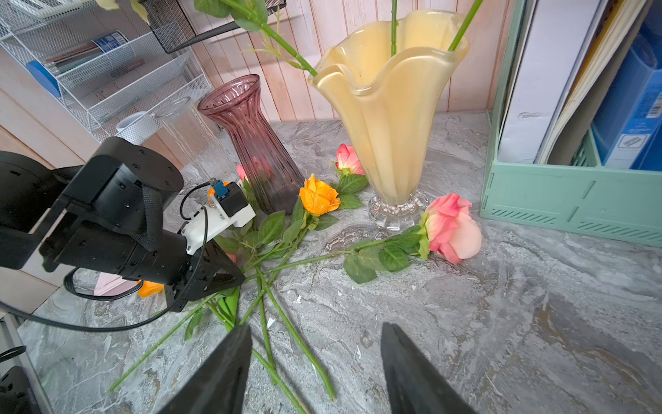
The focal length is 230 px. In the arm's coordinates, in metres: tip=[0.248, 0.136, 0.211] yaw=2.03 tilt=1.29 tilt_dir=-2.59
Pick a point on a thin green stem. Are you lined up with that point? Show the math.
Thin green stem: pixel (394, 28)
Spot straight below the gripper: (383, 411)
Offset right in the picture: about 0.098 m
Offset up in the picture: about 0.282 m
Picture right, in the arm's axes = (cos(yaw), sin(yaw)) = (cos(2.03), sin(2.03)) = (-0.443, 0.896)
Picture up, in the arm's axes = (-sin(yaw), cos(yaw)) = (-0.896, -0.443)
Move = offset right * picture right + offset up * picture up = 0.098 * (-0.443, 0.896) + 0.282 * (-0.896, -0.443) = (-0.296, -0.037) m
Goal = tip + move = (0.248, 0.136) + (-0.296, -0.037) = (-0.048, 0.099) m
Length of the move = sqrt((-0.296)^2 + (-0.037)^2) = 0.298 m
Lined up (within 0.02 m)? 0.298 >= 0.02, so no
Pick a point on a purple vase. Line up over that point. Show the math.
Purple vase: pixel (231, 105)
Spot straight below the gripper: (383, 411)
Offset right in the picture: about -0.118 m
Offset up in the picture: about 0.271 m
Picture right, in the arm's axes = (cos(yaw), sin(yaw)) = (cos(2.03), sin(2.03)) = (-0.443, 0.896)
Picture up, in the arm's axes = (-sin(yaw), cos(yaw)) = (-0.896, -0.443)
Move = offset right * picture right + offset up * picture up = -0.118 * (-0.443, 0.896) + 0.271 * (-0.896, -0.443) = (-0.191, -0.226) m
Goal = tip + move = (0.248, 0.136) + (-0.191, -0.226) = (0.057, -0.090) m
Length of the move = sqrt((-0.191)^2 + (-0.226)^2) = 0.296 m
Lined up before the move (within 0.02 m)? 0.296 >= 0.02, so no
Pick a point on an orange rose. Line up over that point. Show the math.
Orange rose: pixel (318, 194)
Spot straight below the gripper: (383, 411)
Offset right in the picture: about -0.047 m
Offset up in the picture: about 0.245 m
Picture right, in the arm's axes = (cos(yaw), sin(yaw)) = (cos(2.03), sin(2.03)) = (-0.443, 0.896)
Picture up, in the arm's axes = (-sin(yaw), cos(yaw)) = (-0.896, -0.443)
Move = offset right * picture right + offset up * picture up = -0.047 * (-0.443, 0.896) + 0.245 * (-0.896, -0.443) = (-0.199, -0.151) m
Goal = tip + move = (0.248, 0.136) + (-0.199, -0.151) = (0.049, -0.015) m
Length of the move = sqrt((-0.199)^2 + (-0.151)^2) = 0.250 m
Lined up before the move (within 0.02 m)? 0.250 >= 0.02, so no
